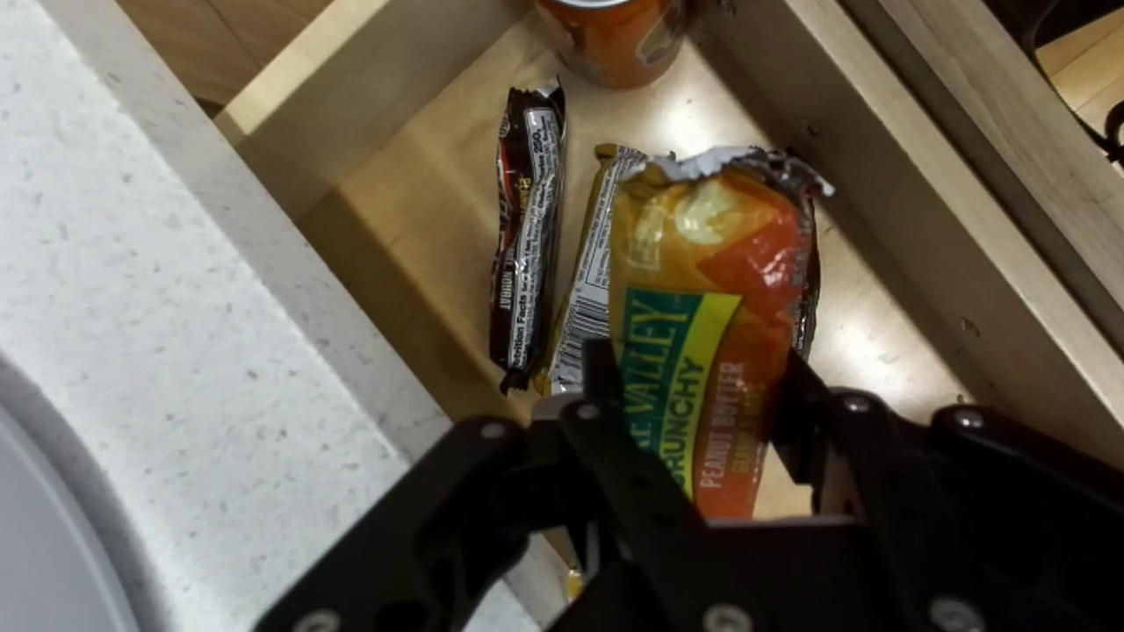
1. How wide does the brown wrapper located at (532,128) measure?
approx. 26 mm
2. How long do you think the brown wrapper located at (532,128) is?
approx. 129 mm
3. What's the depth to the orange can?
approx. 213 mm
